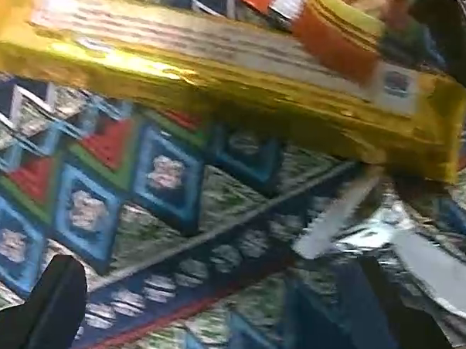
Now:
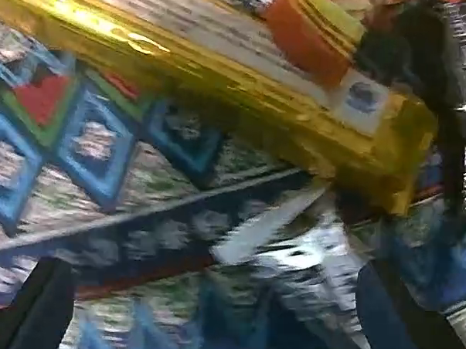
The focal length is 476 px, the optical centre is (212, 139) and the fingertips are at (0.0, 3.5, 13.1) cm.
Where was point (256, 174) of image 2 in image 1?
[317, 174]
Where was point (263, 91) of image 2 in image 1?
[308, 97]
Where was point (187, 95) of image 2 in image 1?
[241, 115]
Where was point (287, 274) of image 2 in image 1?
[364, 254]
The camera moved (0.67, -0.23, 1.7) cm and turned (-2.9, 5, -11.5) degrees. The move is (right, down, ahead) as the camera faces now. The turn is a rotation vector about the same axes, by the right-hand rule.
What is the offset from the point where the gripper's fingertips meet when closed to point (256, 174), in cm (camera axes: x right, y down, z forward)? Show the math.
Match in image 1: (317, 174)
Lens distortion: too large to triangulate
Depth ≈ 18.1 cm
Right of the camera = (x - centre x) * depth / focal length = (256 - 212) * 18.1 / 476 = 1.7 cm
Down from the camera = (y - centre y) * depth / focal length = (174 - 139) * 18.1 / 476 = 1.3 cm
From the fingertips = (right, down, depth) - fingertips = (1.7, 1.3, 18.1) - (0.0, 3.5, 13.1) = (1.7, -2.2, 5.0) cm
Would the fingertips close on that exact spot? no
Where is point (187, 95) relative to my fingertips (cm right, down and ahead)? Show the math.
Match in image 1: (241, 115)
Lens distortion: small
Corrected for the turn = (241, 115) rotated by (2.9, -5, 11.5) degrees = (206, 93)
Disparity in x = 206 - 187 = 19 px
Pixels from centre = 206 - 212 = -6 px
Depth = (focal length * move right - pixels from centre * move ahead) / disparity = (476 * 0.67 - (-6) * 1.7) / 19 = (318.92 - (-10.2)) / 19 = 329.12 / 19 = 17.3 cm
Right of the camera = (x - centre x) * depth / focal length = (187 - 212) * 17.3 / 476 = -0.9 cm
Down from the camera = (y - centre y) * depth / focal length = (95 - 139) * 17.3 / 476 = -1.6 cm
From the fingertips = (right, down, depth) - fingertips = (-0.9, -1.6, 17.3) - (0.0, 3.5, 13.1) = (-0.9, -5.1, 4.2) cm
Would the fingertips close on that exact spot? no
